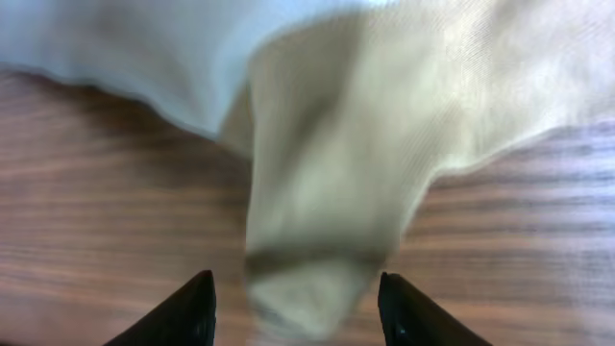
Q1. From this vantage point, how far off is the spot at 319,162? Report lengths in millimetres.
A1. Close to 90 mm.

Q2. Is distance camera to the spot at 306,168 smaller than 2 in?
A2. No

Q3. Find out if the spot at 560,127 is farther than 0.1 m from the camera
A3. No

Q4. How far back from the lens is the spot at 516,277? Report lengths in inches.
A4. 3.9 in or so.

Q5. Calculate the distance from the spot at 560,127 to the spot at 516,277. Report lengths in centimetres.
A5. 5.2 cm or so.

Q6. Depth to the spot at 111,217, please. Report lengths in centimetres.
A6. That's 14.6 cm.

